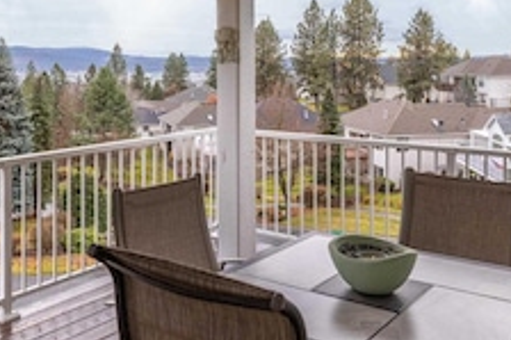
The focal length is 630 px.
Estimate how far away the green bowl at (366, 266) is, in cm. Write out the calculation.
Edge pixels: (329, 255), (416, 255)
True size ≈ 30.2 cm
Size in the image = 416 - 329 = 87 px
Depth = focal length × true size / size in the image = 630 × 30.2 / 87 = 218.7 cm
